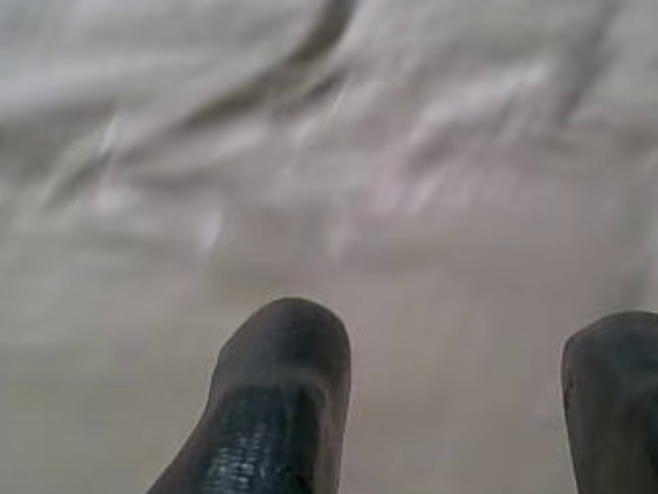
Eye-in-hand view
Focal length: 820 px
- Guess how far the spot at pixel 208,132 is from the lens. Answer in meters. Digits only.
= 0.408
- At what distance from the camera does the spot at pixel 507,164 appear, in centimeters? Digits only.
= 38.4
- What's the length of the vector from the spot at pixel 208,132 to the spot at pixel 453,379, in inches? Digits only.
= 7.0
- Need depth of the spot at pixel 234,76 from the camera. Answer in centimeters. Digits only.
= 42.8
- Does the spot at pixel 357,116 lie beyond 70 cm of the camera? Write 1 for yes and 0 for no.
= 0
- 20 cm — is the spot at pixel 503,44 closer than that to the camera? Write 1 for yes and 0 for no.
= 0
